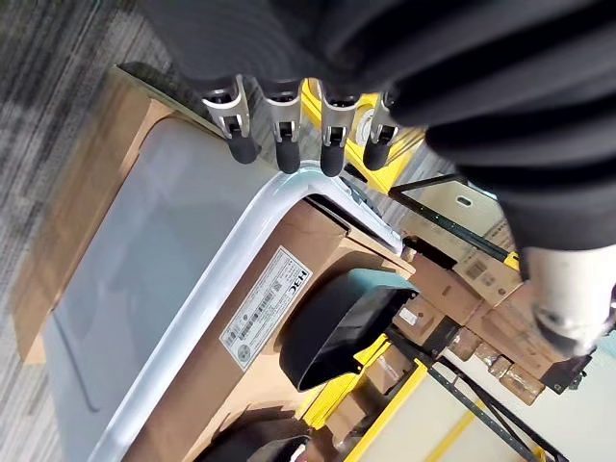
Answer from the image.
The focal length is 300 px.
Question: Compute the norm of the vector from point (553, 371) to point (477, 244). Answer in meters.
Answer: 0.991 m

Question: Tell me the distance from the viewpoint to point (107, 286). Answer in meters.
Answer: 0.427 m

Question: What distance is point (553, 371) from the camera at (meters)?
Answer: 1.339 m

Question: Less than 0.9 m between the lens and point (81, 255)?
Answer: Yes

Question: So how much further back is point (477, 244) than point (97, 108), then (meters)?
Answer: 0.309 m

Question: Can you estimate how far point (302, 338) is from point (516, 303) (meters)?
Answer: 1.357 m

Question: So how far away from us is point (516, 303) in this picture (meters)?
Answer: 1.294 m

